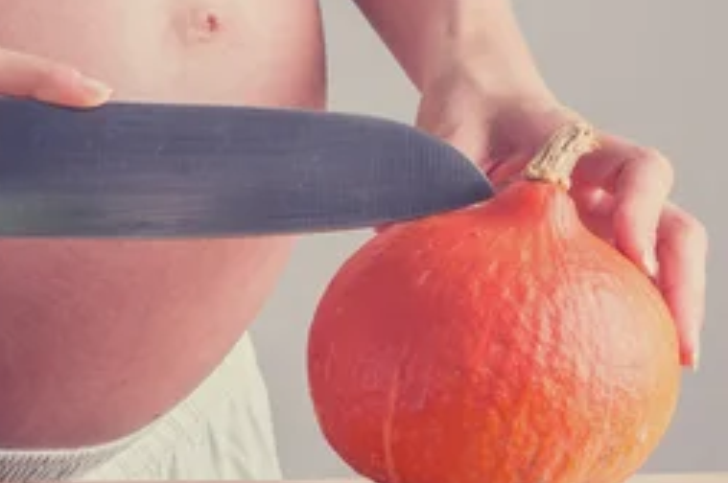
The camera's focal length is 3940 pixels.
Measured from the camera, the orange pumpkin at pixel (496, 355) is 60 in away.
